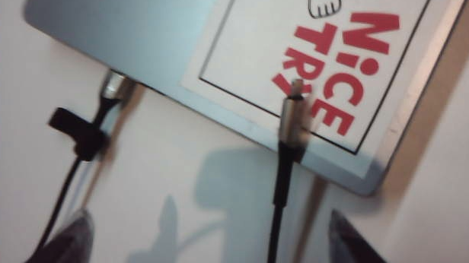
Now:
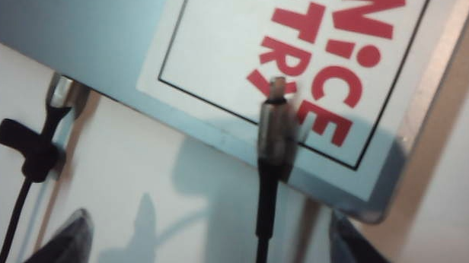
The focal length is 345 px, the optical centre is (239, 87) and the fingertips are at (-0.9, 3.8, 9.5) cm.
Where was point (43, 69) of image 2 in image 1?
[98, 67]
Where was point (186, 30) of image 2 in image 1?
[225, 40]
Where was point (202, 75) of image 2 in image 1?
[236, 76]
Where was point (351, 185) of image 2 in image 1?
[351, 166]
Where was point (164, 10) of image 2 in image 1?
[207, 24]
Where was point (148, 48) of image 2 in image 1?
[193, 53]
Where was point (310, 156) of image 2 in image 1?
[320, 143]
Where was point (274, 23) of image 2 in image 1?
[296, 37]
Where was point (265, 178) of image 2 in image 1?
[283, 157]
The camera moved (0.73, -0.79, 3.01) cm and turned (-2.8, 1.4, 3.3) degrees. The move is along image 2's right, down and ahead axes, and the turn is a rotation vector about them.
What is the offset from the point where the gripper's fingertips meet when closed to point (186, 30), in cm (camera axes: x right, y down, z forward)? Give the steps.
Same point in image 1: (225, 40)
Lens distortion: small
Corrected for the turn = (225, 40) rotated by (2.8, -1.4, -3.3) degrees = (213, 24)
Disparity in x = 213 − 186 = 27 px
Pixels from centre = 213 − 239 = -26 px
Depth = (focal length × move right − pixels from centre × move ahead) ÷ disparity = (345 × 0.73 − (-26) × 3.01) ÷ 27 = (251.85 − (-78.26)) ÷ 27 = 330.11 ÷ 27 = 12.2 cm
Right of the camera = (x − centre x) × depth ÷ focal length = (186 − 239) × 12.2 ÷ 345 = -1.9 cm
Down from the camera = (y − centre y) × depth ÷ focal length = (30 − 87) × 12.2 ÷ 345 = -2.0 cm
From the fingertips = (right, down, depth) − fingertips = (-1.9, -2.0, 12.2) − (-0.9, 3.8, 9.5) = (-1.0, -5.8, 2.7) cm
Between the fingers? no
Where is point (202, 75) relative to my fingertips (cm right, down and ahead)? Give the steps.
Same point in image 1: (236, 76)
Lens distortion: small
Corrected for the turn = (236, 76) rotated by (2.8, -1.4, -3.3) degrees = (226, 60)
Disparity in x = 226 − 202 = 24 px
Pixels from centre = 226 − 239 = -13 px
Depth = (focal length × move right − pixels from centre × move ahead) ÷ disparity = (345 × 0.73 − (-13) × 3.01) ÷ 24 = (251.85 − (-39.13)) ÷ 24 = 290.98 ÷ 24 = 12.1 cm
Right of the camera = (x − centre x) × depth ÷ focal length = (202 − 239) × 12.1 ÷ 345 = -1.3 cm
Down from the camera = (y − centre y) × depth ÷ focal length = (75 − 87) × 12.1 ÷ 345 = -0.4 cm
From the fingertips = (right, down, depth) − fingertips = (-1.3, -0.4, 12.1) − (-0.9, 3.8, 9.5) = (-0.4, -4.2, 2.6) cm
Between the fingers? no
